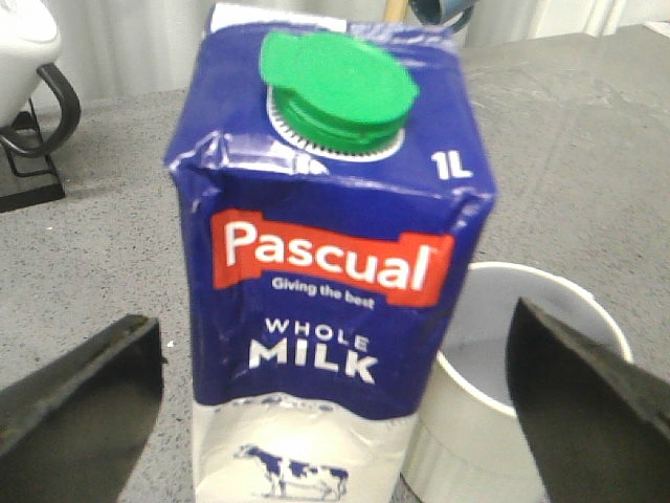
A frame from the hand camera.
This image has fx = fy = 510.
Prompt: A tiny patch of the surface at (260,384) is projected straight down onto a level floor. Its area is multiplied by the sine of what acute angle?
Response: 7°.

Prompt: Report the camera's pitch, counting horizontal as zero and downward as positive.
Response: 42°.

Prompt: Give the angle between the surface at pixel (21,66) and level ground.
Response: 82°.

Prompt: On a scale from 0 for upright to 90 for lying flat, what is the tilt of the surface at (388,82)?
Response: 77°.

